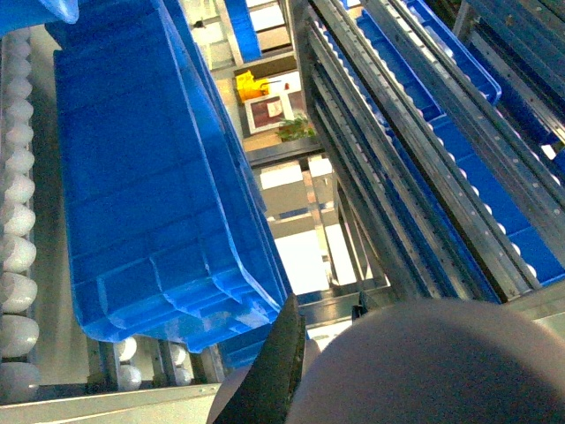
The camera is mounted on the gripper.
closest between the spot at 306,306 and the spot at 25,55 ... the spot at 25,55
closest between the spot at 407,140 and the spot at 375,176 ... the spot at 407,140
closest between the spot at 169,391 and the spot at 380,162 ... the spot at 169,391
